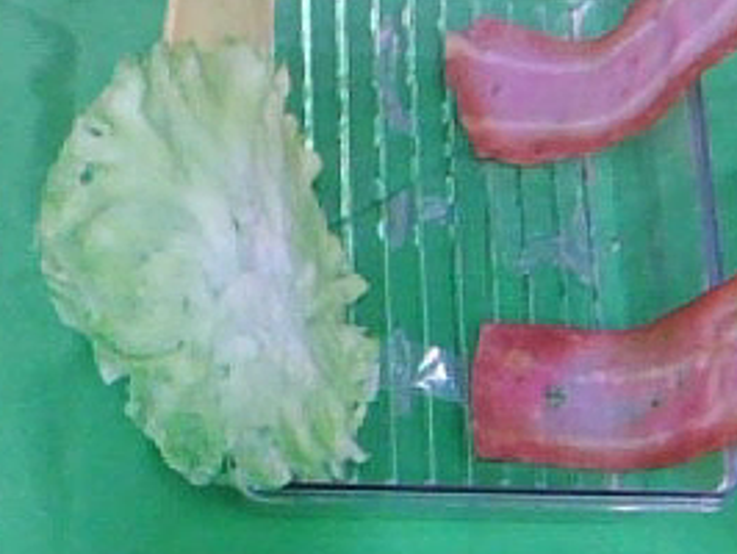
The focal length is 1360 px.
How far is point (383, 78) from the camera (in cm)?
42.5
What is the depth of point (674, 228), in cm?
39.2
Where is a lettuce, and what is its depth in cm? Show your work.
Position in the image: (206, 267)
Endpoints: (123, 65), (280, 485)
Span in the image = sqrt((280 - 123)^2 + (485 - 65)^2) = 448 px
Physical span ≈ 10.6 cm
Distance from the camera = focal length * physical span / span in the image = 1360 * 10.6 / 448 = 32.2 cm
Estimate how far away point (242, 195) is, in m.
0.34
